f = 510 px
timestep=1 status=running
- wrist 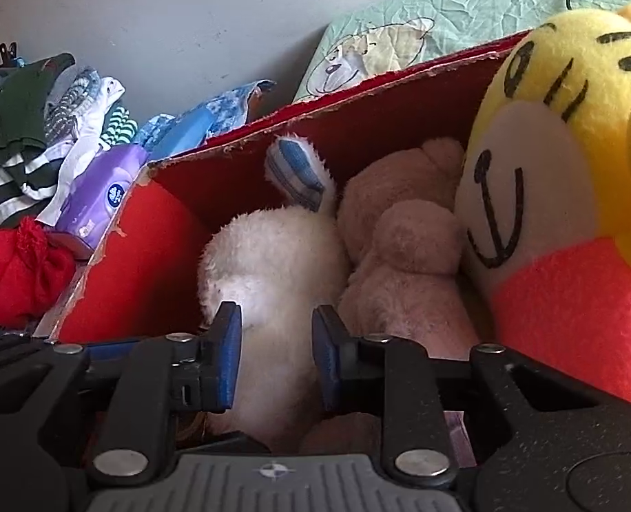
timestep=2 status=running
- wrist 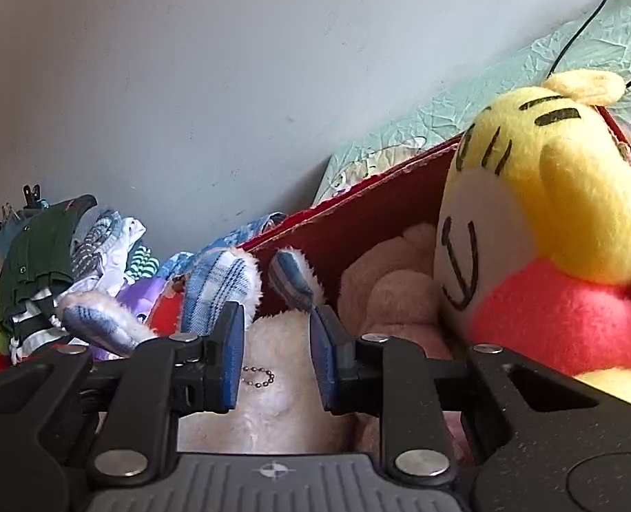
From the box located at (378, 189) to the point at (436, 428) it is 206 mm.
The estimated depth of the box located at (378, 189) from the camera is 265 mm.
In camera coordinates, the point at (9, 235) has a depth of 992 mm.
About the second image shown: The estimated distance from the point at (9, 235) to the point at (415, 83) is 900 mm.
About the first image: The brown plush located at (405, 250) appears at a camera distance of 163 mm.
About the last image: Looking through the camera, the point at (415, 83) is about 648 mm away.
